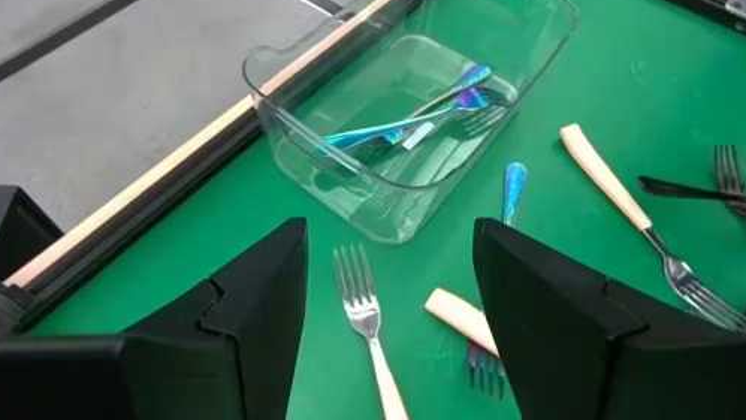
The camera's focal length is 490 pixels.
Move the jaws to point at the tan-handled fork at (686,284): how far each way? 10.0 inches right, 6.6 inches down
Under 4 inches from my fingertips to the thin fork at (353,275)? True or false? false
What is the depth gap between the gripper fingertips and the tan-handled fork at (686,284), along the approach direction only? about 8.7 inches
